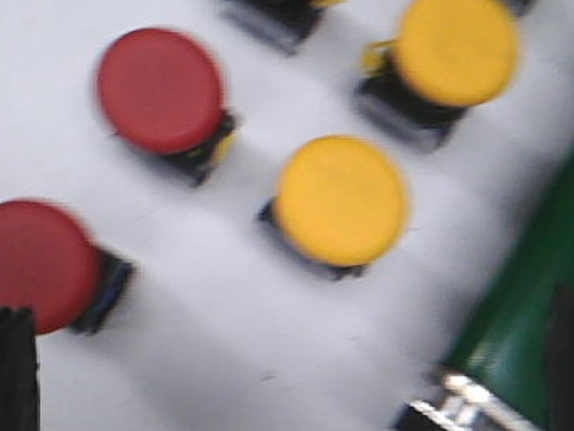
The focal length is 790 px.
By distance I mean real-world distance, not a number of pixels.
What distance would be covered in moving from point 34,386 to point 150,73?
13.4cm

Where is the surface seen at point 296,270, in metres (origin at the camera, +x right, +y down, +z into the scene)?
(0.004, 0.021, 0.296)

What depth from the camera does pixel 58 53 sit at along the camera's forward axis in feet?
0.985

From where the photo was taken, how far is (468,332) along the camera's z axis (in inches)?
9.20

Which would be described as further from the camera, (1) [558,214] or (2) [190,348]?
(2) [190,348]

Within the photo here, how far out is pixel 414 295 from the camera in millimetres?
298

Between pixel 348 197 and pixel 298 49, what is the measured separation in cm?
10.3

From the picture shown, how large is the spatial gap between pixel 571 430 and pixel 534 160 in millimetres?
215

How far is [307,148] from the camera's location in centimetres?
22.6

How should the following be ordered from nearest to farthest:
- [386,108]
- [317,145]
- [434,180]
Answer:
[317,145] → [386,108] → [434,180]

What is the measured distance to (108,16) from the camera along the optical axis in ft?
0.996

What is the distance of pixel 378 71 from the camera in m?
0.272

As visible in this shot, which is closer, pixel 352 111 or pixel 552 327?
pixel 552 327

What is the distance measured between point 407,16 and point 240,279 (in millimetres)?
115

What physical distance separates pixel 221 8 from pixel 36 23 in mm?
71

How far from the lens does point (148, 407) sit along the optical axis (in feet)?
0.938

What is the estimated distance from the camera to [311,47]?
1.012 feet

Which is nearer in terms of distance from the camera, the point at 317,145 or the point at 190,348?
the point at 317,145

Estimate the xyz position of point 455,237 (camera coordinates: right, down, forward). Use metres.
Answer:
(0.064, 0.008, 0.301)

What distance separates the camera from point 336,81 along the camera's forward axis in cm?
30.7

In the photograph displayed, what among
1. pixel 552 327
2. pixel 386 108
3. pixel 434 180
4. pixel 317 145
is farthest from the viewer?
pixel 434 180

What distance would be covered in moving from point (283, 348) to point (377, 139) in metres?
0.087

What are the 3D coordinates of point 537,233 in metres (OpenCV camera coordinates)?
(0.075, 0.005, 0.237)
